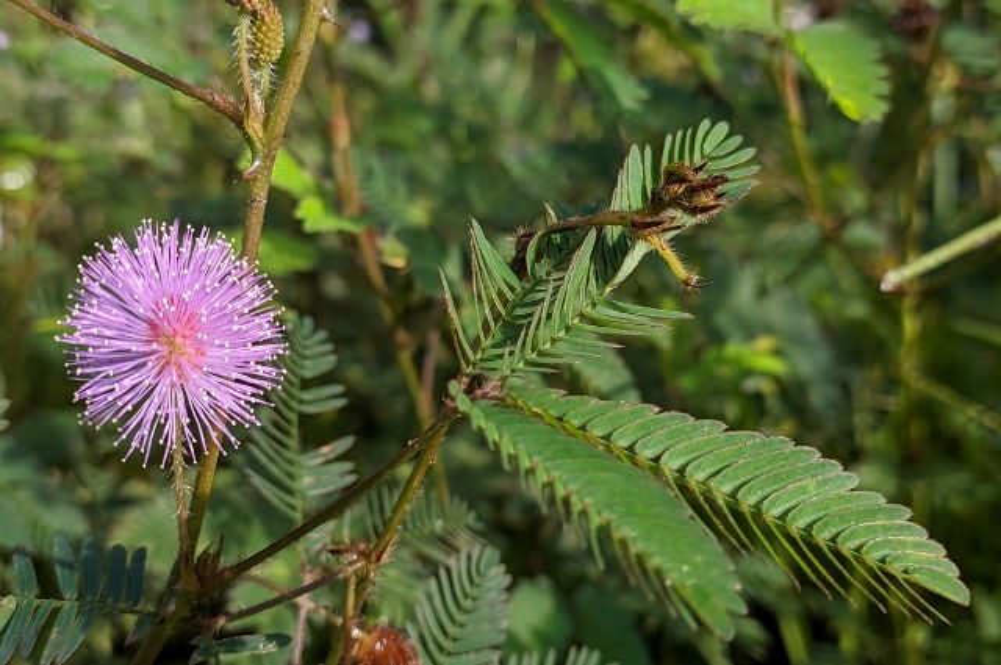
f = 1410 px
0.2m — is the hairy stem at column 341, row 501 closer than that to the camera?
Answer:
yes
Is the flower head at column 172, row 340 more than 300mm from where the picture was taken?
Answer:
no
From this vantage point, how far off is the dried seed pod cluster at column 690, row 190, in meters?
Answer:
around 0.114m
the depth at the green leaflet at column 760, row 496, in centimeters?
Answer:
around 11.6cm
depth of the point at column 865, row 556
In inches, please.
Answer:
around 4.5in
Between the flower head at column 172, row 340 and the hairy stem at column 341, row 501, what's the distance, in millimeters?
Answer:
around 22mm
